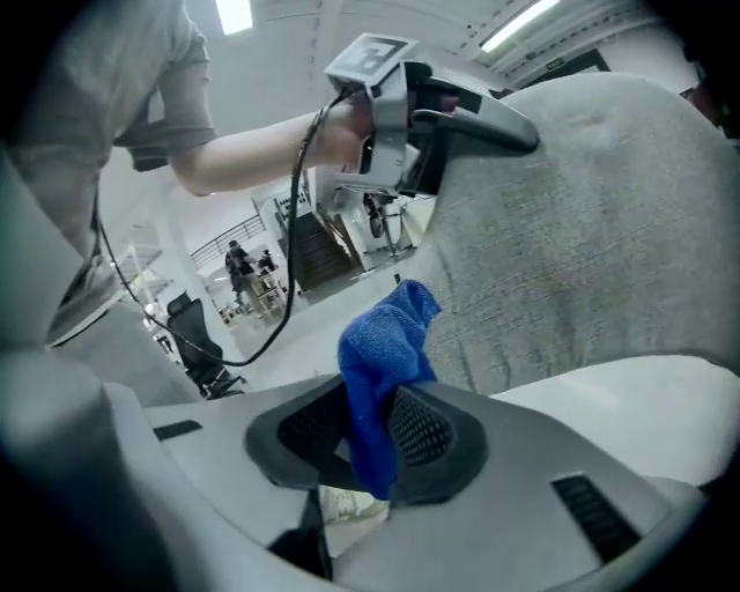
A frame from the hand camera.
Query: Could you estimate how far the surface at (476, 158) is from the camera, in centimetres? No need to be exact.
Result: 11 cm
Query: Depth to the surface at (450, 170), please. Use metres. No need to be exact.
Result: 0.13 m
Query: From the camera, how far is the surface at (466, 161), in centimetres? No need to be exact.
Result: 12 cm
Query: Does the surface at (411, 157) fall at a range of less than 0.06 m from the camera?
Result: no
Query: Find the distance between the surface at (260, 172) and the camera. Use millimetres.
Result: 173 mm
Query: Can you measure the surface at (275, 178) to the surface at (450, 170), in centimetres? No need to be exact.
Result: 21 cm
